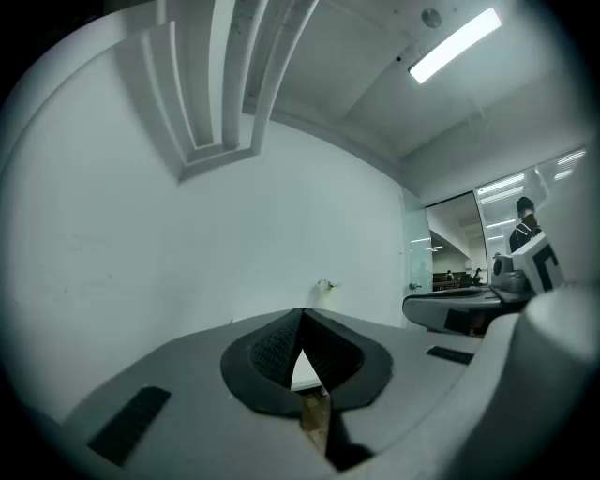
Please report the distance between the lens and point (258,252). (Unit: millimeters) 957 mm
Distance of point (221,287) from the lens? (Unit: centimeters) 82.5 cm
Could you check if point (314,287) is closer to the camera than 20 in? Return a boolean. false
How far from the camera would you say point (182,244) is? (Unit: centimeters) 76.2 cm
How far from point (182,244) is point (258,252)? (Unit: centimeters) 51.6 cm
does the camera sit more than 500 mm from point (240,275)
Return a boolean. true
